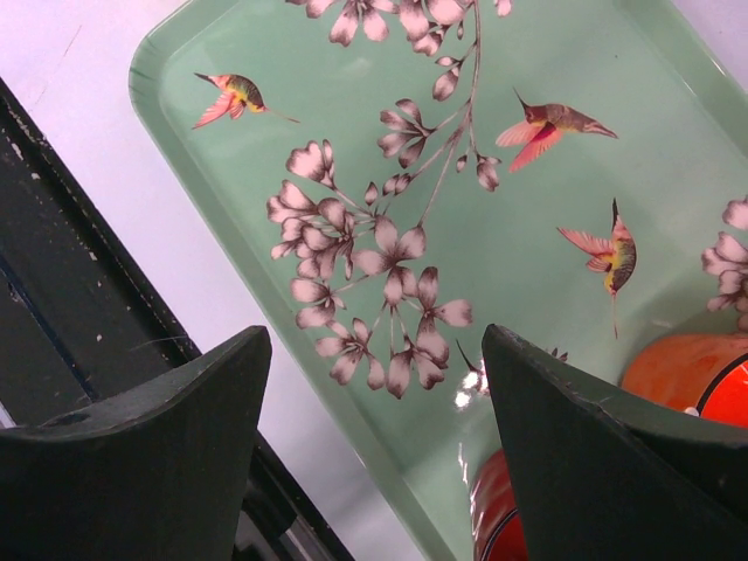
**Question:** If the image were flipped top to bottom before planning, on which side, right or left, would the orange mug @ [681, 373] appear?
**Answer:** right

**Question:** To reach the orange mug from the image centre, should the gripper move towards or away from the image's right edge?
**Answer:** towards

